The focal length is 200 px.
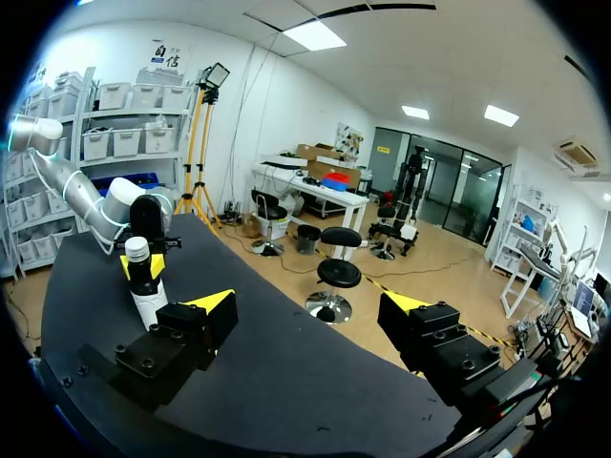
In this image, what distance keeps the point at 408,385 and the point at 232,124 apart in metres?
2.689

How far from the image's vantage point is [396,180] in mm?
4557

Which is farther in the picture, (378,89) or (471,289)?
(378,89)

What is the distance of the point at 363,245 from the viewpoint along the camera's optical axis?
2571 mm

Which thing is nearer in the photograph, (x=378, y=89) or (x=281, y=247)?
(x=281, y=247)

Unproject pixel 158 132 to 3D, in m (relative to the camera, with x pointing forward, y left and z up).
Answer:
(1.181, 1.292, 0.813)

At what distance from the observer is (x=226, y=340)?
12.44 inches

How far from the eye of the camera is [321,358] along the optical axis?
1.047 feet

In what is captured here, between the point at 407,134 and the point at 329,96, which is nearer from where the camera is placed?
the point at 329,96

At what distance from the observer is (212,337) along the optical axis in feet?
0.262

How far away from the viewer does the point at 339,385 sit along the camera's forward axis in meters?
0.264

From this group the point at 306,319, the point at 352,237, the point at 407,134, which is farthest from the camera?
the point at 407,134

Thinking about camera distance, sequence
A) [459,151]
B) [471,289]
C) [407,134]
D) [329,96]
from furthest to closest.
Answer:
1. [407,134]
2. [459,151]
3. [329,96]
4. [471,289]

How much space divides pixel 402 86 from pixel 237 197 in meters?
2.967

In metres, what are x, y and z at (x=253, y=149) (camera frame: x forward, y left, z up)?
(2.501, 0.782, 1.073)

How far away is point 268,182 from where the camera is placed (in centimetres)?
248.5

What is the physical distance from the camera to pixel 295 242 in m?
2.347

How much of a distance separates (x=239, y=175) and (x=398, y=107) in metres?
3.227

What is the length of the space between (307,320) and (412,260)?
7.761 feet

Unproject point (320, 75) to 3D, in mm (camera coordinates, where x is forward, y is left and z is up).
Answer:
(2636, -150, 2534)

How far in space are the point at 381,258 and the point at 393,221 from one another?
2.282 feet

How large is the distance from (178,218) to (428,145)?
192.62 inches

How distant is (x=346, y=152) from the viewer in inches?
157.83
